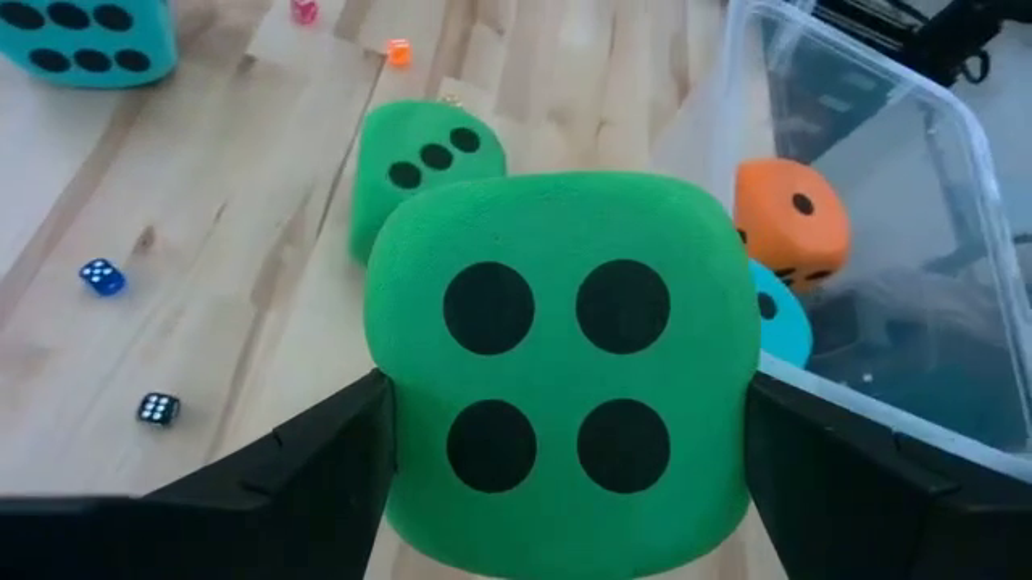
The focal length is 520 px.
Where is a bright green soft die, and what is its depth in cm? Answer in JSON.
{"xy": [565, 313], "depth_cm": 9.7}
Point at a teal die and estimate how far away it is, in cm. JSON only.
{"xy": [84, 42], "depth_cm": 28.3}
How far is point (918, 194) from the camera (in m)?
0.35
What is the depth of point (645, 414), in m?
0.10
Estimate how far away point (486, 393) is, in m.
0.10
